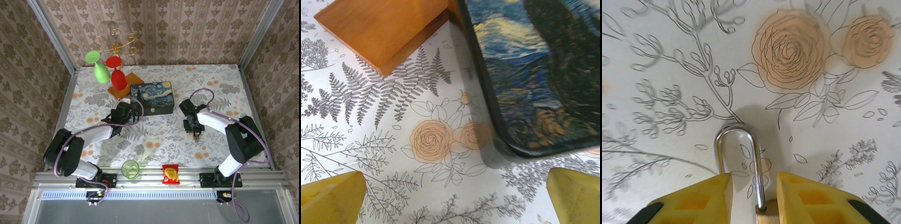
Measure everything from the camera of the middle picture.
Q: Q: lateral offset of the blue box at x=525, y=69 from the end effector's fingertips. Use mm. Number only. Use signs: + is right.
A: +35
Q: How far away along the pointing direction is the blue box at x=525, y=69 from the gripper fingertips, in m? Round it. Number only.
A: 0.02
